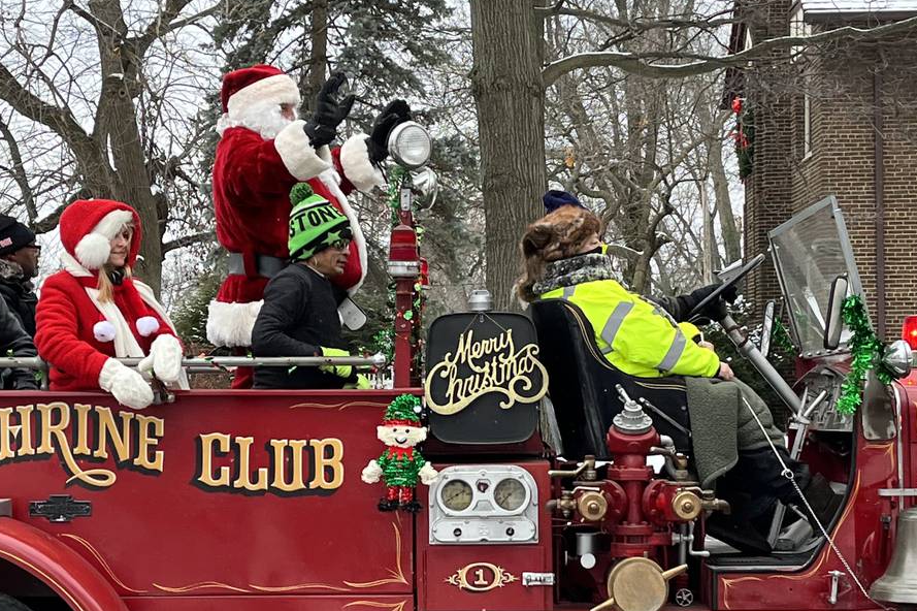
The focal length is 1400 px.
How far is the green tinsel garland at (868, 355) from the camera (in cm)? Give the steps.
Edge pixels: (851, 294), (851, 416)
Physical size ≈ 37.9 cm
Size in the image = 416 - 294 = 122 px
Depth = focal length · physical size / size in the image = 1400 · 37.9 / 122 = 434.9 cm
